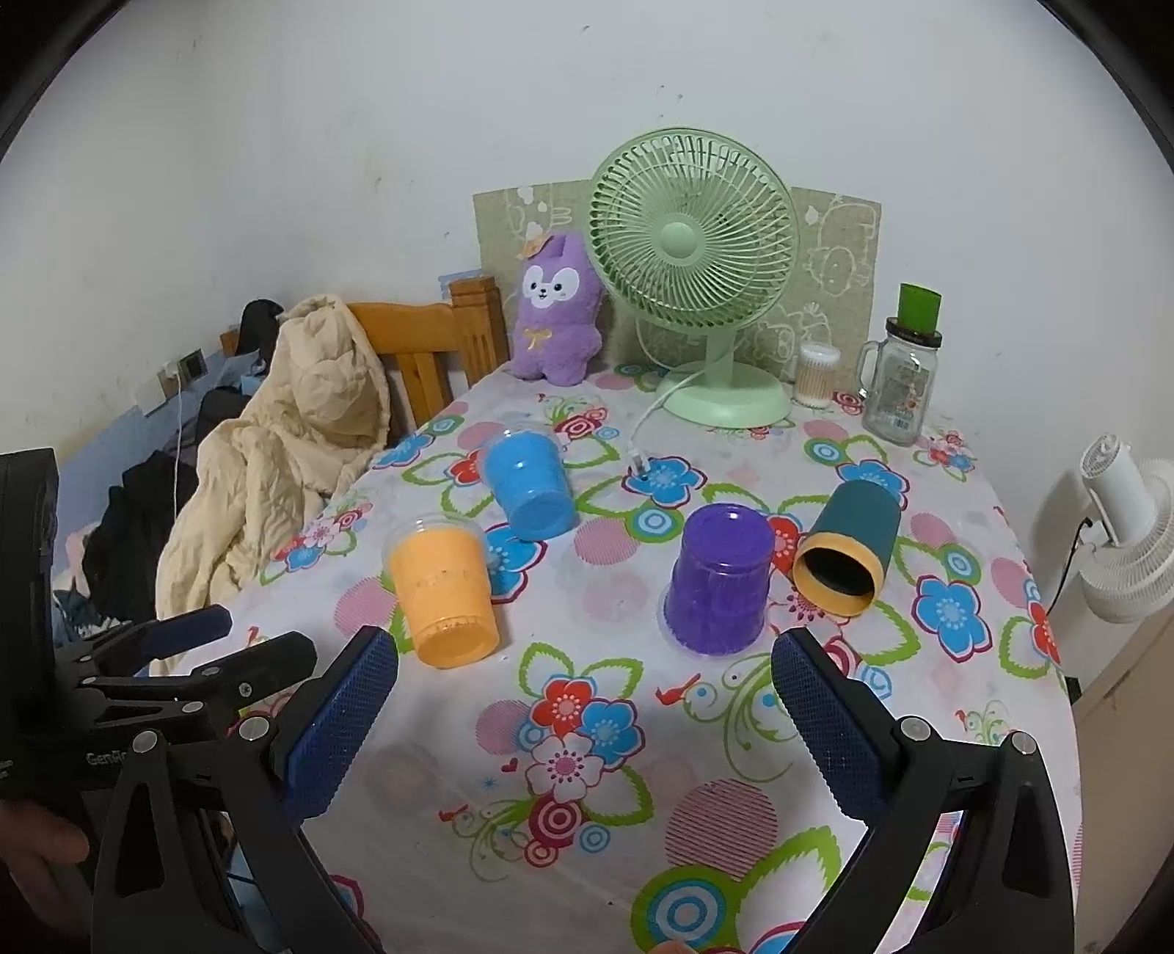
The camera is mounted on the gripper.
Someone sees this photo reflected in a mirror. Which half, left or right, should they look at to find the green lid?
Left
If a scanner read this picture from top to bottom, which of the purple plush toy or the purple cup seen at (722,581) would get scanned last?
The purple cup
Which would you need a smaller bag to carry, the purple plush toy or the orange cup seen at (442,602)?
The orange cup
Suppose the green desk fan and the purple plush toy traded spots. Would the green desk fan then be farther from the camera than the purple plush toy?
Yes
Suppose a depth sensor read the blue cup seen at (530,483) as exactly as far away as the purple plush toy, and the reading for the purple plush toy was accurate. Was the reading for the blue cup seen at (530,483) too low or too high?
Too high
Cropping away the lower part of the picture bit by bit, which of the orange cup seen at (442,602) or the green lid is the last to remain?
The green lid
